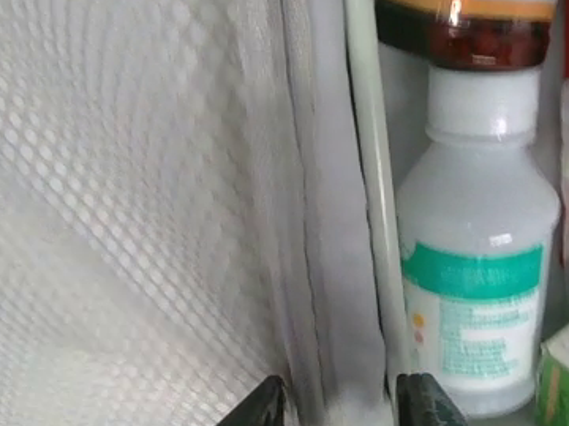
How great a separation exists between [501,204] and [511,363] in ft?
0.157

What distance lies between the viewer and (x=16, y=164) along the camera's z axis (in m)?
0.137

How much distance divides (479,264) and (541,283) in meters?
0.022

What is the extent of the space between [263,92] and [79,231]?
5.0 cm

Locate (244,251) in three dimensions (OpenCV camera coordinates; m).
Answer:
(-0.007, 0.008, 0.132)

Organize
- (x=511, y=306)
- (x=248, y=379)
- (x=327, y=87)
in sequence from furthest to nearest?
(x=511, y=306), (x=248, y=379), (x=327, y=87)

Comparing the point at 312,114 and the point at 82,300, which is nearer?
the point at 312,114

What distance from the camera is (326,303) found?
13.2cm

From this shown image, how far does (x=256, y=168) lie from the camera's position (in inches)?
4.76

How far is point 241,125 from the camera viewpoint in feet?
0.394

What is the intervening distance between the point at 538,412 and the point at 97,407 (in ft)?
0.416

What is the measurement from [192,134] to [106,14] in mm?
23

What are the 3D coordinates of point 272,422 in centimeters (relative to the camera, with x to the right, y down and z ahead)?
(-0.2, 3.8, 12.1)

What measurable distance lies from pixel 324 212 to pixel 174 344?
0.049 metres

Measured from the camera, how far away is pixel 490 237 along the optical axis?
173 mm

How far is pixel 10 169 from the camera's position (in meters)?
0.138

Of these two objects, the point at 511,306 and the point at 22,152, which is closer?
the point at 22,152

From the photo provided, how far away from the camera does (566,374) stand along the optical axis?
0.590 feet

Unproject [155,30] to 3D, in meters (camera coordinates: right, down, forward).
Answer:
(-0.020, -0.029, 0.116)

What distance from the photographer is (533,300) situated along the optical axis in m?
0.181

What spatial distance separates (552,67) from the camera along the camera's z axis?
18.7 cm

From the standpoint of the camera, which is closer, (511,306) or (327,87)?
(327,87)

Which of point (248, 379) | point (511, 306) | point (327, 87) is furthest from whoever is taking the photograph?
point (511, 306)
